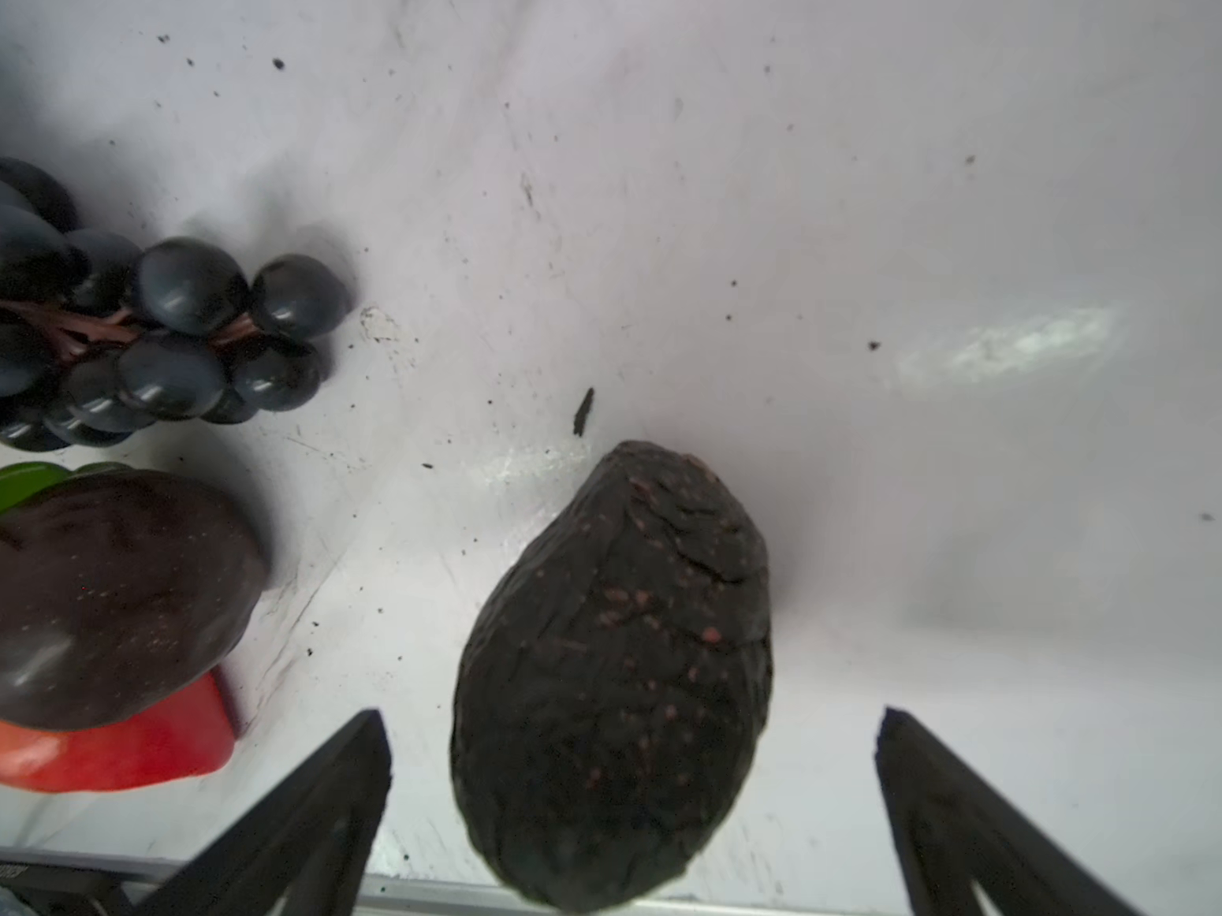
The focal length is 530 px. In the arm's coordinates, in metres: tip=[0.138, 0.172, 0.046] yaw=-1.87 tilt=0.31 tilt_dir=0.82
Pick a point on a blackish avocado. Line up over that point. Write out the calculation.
Blackish avocado: pixel (612, 668)
Going straight down, the gripper lands at: (635, 752)
Gap right in the picture ≈ -0.002 m
Gap up in the picture ≈ 0.022 m
Picture right, in the arm's axes = (cos(yaw), sin(yaw)) = (cos(-1.87), sin(-1.87)) = (-0.295, -0.956)
Picture up, in the arm's axes = (-sin(yaw), cos(yaw)) = (0.956, -0.295)
Move = gap right × picture right + gap up × picture up = -0.002 × (-0.295, -0.956) + 0.022 × (0.956, -0.295) = (0.022, -0.005) m
Target = tip + move = (0.138, 0.172) + (0.022, -0.005) = (0.160, 0.167) m
Distance to move = √(0.022² + (-0.005)²) = 0.023 m
Lined up before the move (within 0.02 m)? 0.023 ≥ 0.02, so no
